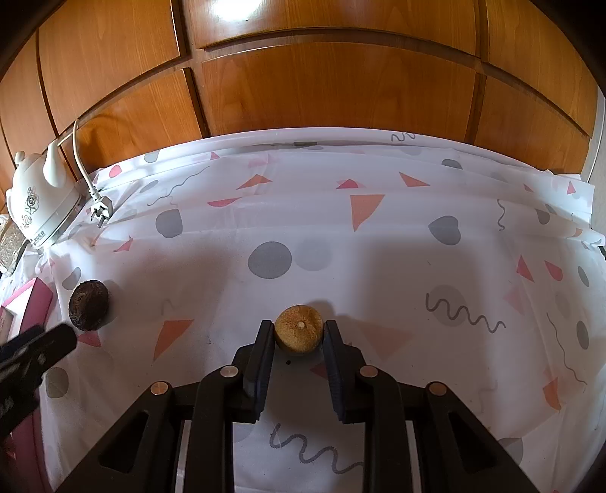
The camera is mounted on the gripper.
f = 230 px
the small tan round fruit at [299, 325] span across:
24 mm
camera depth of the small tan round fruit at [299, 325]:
110 mm
